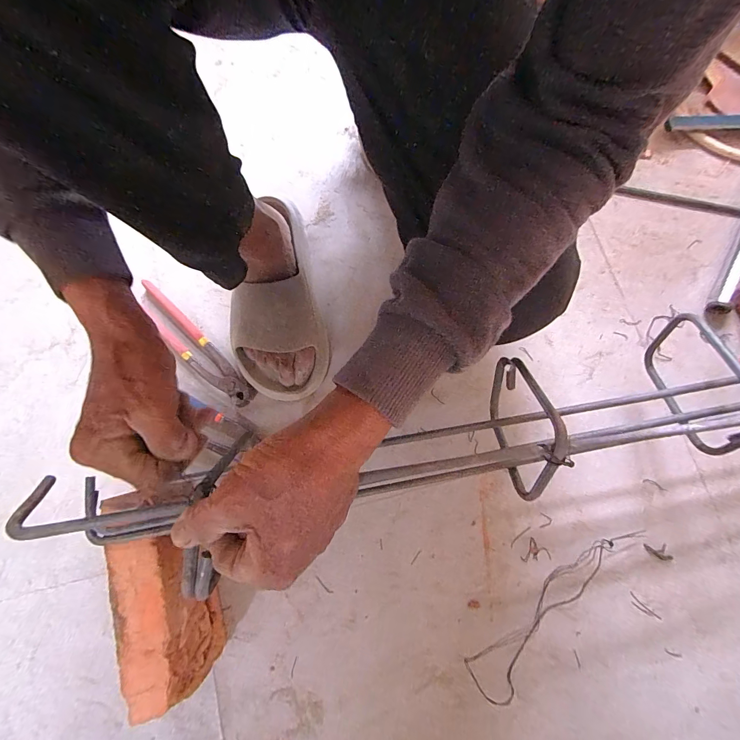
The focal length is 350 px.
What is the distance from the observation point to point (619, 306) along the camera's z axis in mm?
469

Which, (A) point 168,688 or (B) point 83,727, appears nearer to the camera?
(A) point 168,688

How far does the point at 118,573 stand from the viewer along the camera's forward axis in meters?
0.319

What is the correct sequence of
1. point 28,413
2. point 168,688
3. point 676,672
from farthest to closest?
point 28,413 > point 676,672 > point 168,688

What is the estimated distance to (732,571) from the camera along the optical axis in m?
0.399

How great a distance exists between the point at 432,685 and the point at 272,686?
0.174 meters

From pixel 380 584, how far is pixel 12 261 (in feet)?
2.145

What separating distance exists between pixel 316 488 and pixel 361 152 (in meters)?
0.513

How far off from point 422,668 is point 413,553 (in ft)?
0.373

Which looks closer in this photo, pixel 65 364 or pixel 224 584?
pixel 224 584

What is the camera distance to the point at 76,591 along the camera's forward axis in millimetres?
413

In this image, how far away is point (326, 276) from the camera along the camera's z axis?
485 millimetres

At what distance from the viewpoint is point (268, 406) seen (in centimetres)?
45.2

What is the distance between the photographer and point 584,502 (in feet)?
1.360

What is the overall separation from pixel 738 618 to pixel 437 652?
0.334 m

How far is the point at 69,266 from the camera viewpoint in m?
0.242

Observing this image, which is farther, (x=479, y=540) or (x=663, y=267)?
(x=663, y=267)

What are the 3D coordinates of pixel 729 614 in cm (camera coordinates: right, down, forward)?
(39.5, 26.9, 38.6)

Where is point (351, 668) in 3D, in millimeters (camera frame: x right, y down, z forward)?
(-21, 326, 385)

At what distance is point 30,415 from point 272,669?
0.433 m

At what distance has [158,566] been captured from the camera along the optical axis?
0.321 metres

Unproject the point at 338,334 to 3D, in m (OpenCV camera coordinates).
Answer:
(-0.043, -0.049, 0.478)

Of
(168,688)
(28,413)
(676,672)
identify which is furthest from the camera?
(28,413)
